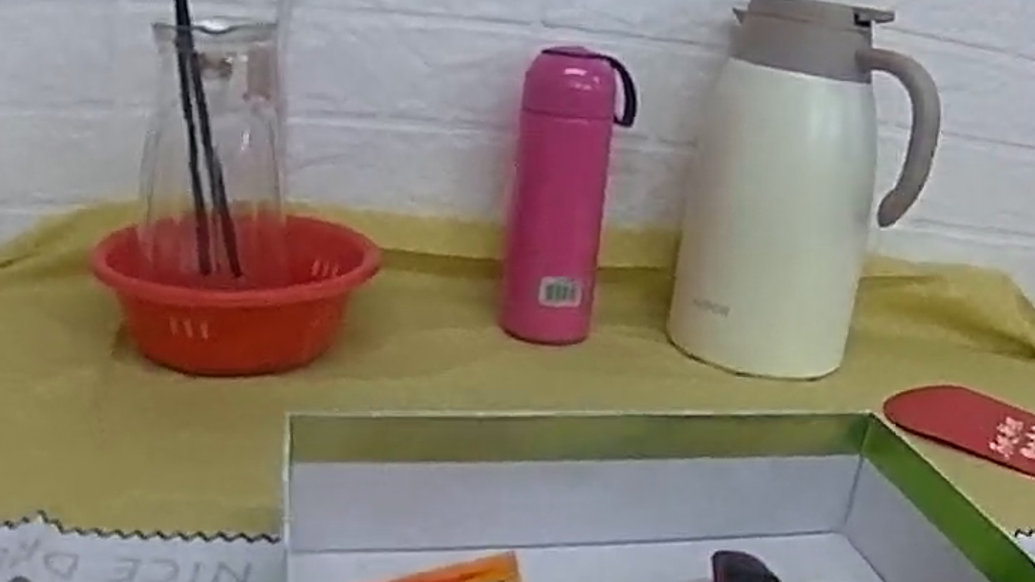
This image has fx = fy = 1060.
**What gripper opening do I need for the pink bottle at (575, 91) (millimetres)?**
About 61 mm

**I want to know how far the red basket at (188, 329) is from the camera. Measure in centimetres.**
About 58.9 cm

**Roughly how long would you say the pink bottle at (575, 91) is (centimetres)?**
About 20.3 cm

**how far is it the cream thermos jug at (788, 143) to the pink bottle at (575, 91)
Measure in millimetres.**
About 144 mm

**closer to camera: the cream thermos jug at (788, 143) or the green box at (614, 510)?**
The green box

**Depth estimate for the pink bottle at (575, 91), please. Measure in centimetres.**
About 67.7 cm

